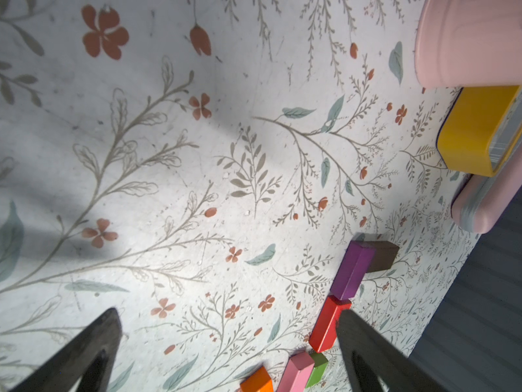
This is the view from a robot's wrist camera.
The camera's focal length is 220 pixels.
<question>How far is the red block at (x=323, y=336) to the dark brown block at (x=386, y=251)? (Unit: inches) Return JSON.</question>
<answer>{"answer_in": 4.5}</answer>
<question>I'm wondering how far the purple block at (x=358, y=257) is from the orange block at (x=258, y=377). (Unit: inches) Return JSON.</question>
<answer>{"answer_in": 5.8}</answer>
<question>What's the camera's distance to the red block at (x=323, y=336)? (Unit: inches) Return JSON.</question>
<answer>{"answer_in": 9.5}</answer>
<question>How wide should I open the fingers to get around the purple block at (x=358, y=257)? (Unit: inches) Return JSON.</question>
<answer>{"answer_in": 1.1}</answer>
